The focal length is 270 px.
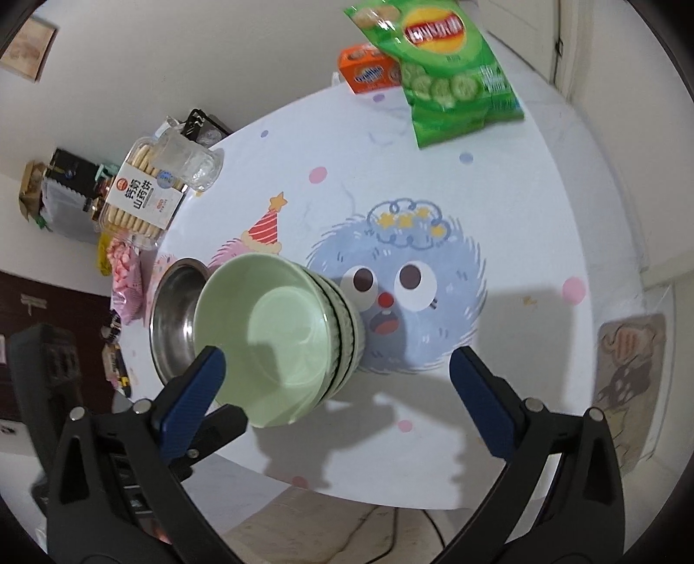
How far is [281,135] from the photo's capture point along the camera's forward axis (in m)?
0.36

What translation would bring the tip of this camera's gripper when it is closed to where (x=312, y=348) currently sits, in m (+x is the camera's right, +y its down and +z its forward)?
(-0.019, 0.021, 0.070)

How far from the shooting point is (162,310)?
34.1 cm

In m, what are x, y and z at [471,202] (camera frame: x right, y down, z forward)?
(0.128, -0.066, 0.222)

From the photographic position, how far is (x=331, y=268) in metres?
0.28

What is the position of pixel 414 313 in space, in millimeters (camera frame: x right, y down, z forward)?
(70, 36, 228)

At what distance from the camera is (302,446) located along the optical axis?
24.8cm

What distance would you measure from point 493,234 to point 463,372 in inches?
6.46

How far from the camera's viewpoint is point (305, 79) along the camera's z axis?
835 millimetres

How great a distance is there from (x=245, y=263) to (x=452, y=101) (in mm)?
236

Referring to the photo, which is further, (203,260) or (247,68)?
(247,68)

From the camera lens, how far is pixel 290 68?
0.78 m

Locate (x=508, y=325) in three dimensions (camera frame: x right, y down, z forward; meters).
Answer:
(0.146, 0.045, 0.189)

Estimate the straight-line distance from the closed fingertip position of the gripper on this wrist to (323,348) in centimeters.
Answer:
7.0

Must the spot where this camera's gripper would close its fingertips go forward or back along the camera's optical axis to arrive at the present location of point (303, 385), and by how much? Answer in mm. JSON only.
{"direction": "forward", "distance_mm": 65}

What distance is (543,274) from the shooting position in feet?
0.59

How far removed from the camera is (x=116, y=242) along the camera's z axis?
21.99 inches

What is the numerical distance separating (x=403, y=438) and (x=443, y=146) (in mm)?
294

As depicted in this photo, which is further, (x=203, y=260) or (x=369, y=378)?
(x=203, y=260)

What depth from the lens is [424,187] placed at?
0.25m

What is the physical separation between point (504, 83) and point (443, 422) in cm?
32.6

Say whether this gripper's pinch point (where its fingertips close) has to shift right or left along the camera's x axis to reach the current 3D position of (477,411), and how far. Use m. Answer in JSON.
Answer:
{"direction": "right", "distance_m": 0.051}

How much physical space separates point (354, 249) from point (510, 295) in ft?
0.51

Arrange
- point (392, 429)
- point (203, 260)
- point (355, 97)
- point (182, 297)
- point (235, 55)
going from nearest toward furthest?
1. point (392, 429)
2. point (355, 97)
3. point (182, 297)
4. point (203, 260)
5. point (235, 55)

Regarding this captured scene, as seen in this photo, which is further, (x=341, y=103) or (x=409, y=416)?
(x=341, y=103)

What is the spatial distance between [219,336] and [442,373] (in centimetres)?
19.0

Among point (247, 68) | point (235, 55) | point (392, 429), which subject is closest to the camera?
point (392, 429)
